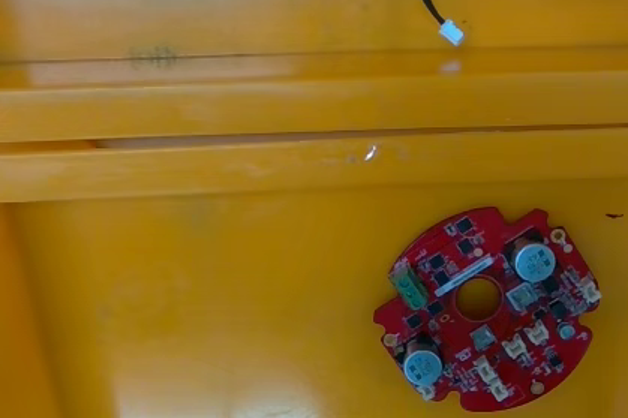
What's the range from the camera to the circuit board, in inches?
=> 10.0
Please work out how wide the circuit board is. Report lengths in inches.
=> 3.5
